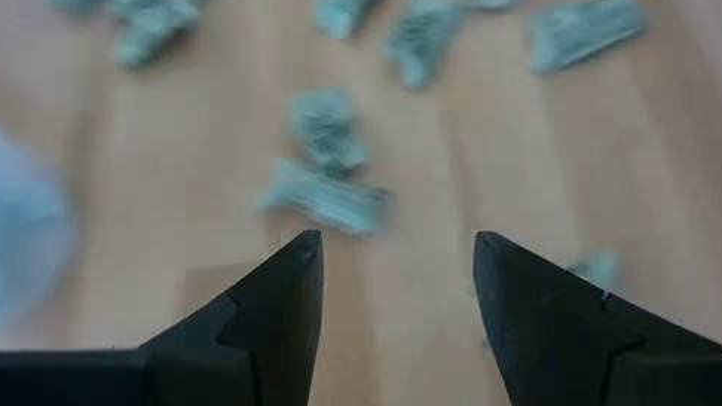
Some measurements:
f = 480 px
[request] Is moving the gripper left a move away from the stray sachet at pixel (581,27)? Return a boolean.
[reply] True
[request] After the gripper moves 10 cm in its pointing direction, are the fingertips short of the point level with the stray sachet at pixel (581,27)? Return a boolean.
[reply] True
